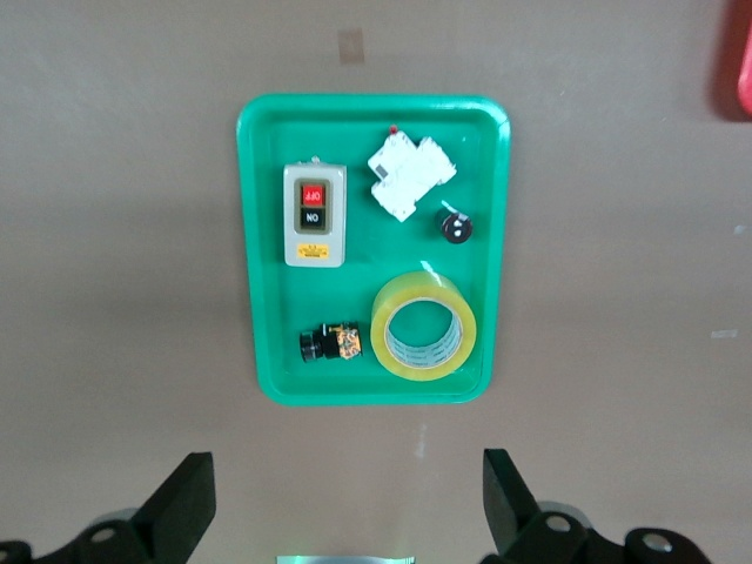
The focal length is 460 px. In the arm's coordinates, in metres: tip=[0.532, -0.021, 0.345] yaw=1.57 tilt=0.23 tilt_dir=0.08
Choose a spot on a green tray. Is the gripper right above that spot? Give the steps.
Green tray: at (261, 295)
Where the gripper would land: (363, 244)
Error right in the image: about -0.108 m
Error up in the image: about -0.047 m
Image right, in the arm's axes = (cos(yaw), sin(yaw)) = (cos(1.57), sin(1.57)) = (0.001, 1.000)
Image up, in the arm's axes = (-sin(yaw), cos(yaw)) = (-1.000, 0.001)
Move = error right * image right + error up * image up = -0.108 * (0.001, 1.000) + (-0.047) * (-1.000, 0.001) = (0.047, -0.108) m
New position = tip + move = (0.532, -0.021) + (0.047, -0.108) = (0.579, -0.129) m
Length of the move = sqrt(0.047^2 + (-0.108)^2) = 0.118 m
Lined up (within 0.02 m)? 0.118 >= 0.02, so no
